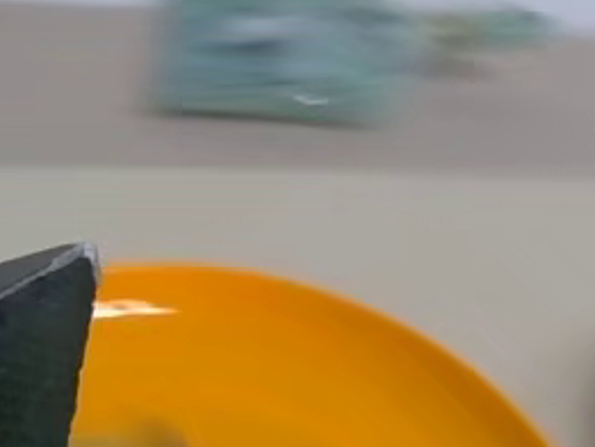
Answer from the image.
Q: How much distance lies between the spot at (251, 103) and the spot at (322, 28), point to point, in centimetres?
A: 7.2 centimetres.
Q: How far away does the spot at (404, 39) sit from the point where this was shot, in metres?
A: 0.450 metres.
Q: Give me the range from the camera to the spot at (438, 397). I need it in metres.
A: 0.251 metres.
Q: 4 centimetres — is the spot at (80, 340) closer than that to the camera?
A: No.
